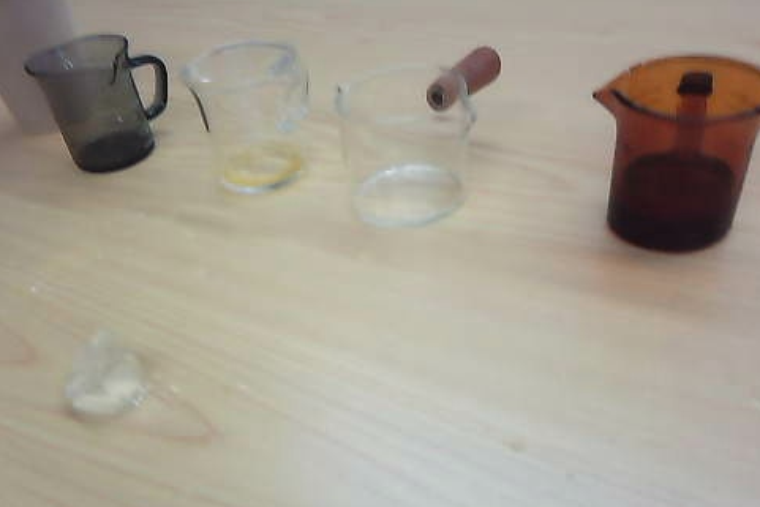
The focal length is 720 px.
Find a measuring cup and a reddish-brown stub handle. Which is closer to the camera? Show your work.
Measuring cup: pixel (405, 149), depth: about 40.1 cm
Reddish-brown stub handle: pixel (481, 67), depth: about 36.1 cm
Depths: 36.1 < 40.1
Answer: reddish-brown stub handle
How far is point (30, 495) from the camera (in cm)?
25.6
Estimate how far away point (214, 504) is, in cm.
24.1
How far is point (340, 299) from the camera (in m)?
0.313
